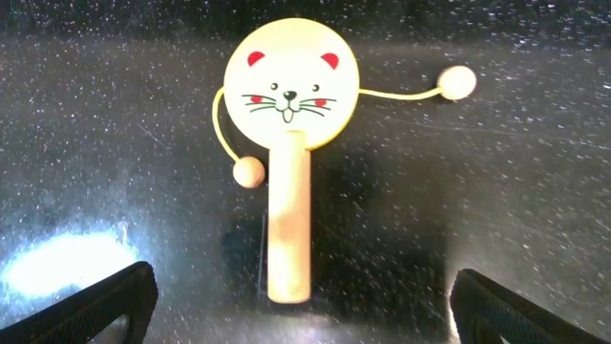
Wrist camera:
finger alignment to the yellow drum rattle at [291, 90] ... Left 1 cm and up 5 cm.
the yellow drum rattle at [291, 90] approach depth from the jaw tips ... 4 cm.
